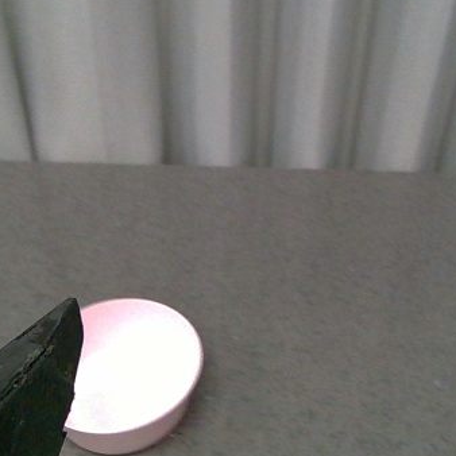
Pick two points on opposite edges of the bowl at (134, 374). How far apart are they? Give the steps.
Physical size ≈ 11.5 cm
Edges: (125, 453), (147, 300)
Size in pixels = √((147 - 125)² + (453 - 300)²) = 155 px
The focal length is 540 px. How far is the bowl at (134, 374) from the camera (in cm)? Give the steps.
Distance = focal length × physical size / size in pixels = 540 × 11.5 / 155 = 40.1 cm
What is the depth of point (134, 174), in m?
0.70
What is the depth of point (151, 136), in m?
0.71
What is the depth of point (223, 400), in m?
0.42
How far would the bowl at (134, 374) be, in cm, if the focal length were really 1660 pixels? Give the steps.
Distance = focal length × physical size / size in pixels = 1660 × 11.5 / 155 = 123.2 cm
